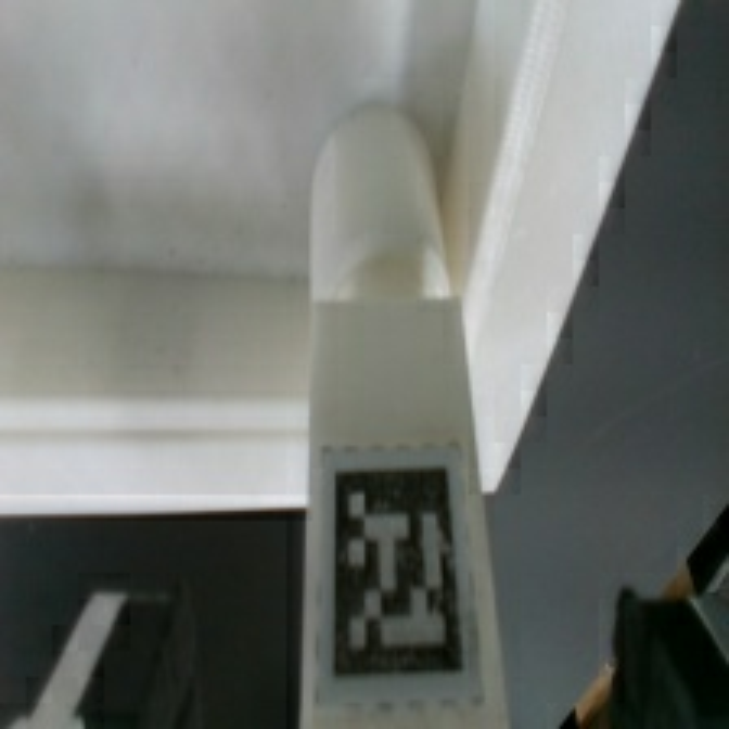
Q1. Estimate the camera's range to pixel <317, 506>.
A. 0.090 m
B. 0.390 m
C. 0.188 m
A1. A

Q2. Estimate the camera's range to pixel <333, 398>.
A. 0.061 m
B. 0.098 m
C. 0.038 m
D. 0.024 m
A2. B

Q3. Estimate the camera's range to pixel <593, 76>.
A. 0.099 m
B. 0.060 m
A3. A

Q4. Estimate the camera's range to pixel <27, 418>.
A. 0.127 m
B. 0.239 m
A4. A

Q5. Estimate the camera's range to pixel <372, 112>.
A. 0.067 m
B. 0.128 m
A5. B

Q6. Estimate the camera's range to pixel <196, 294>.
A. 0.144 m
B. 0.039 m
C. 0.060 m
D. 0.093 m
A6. A

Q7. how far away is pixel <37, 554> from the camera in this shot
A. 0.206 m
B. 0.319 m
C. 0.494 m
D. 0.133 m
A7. A

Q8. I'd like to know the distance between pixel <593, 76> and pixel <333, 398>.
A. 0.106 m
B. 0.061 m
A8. B

